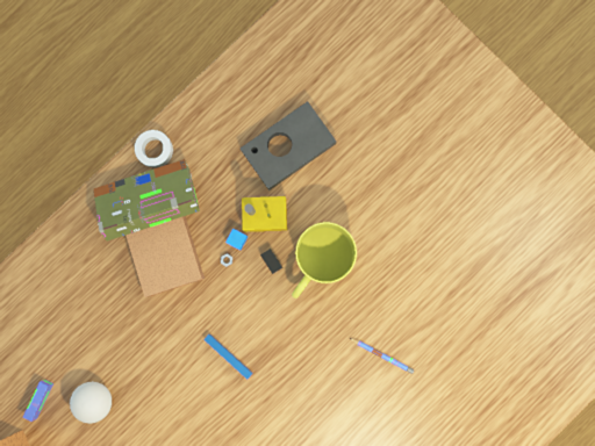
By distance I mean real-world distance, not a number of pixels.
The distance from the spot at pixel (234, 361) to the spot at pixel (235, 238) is 176 mm.
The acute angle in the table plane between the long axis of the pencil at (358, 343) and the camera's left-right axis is 28°.
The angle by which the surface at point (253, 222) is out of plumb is 90°.
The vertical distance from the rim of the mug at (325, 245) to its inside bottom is 74 mm.
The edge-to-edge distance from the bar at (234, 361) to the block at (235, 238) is 129 mm.
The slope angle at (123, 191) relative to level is 28°.
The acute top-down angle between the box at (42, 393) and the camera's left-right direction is 65°.
